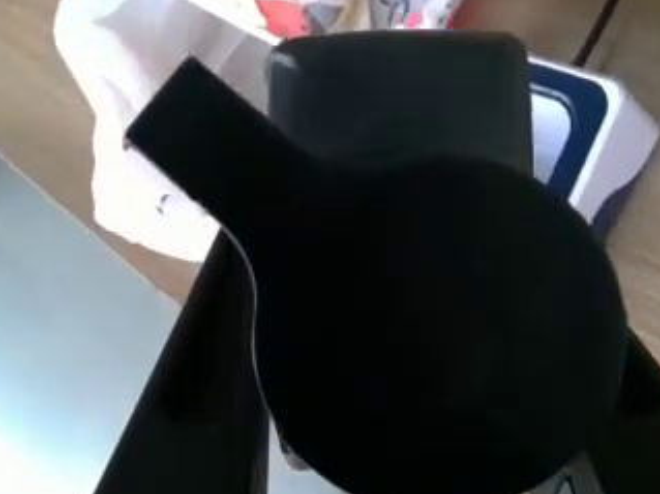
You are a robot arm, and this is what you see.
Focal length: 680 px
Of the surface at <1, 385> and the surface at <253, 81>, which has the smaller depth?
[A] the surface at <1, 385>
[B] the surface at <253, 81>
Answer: [B] the surface at <253, 81>
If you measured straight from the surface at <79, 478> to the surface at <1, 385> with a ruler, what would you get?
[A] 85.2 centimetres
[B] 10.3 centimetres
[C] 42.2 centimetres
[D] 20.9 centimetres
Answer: [C] 42.2 centimetres
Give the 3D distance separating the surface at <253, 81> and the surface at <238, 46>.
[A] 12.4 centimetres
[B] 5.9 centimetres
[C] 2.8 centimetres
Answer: [C] 2.8 centimetres
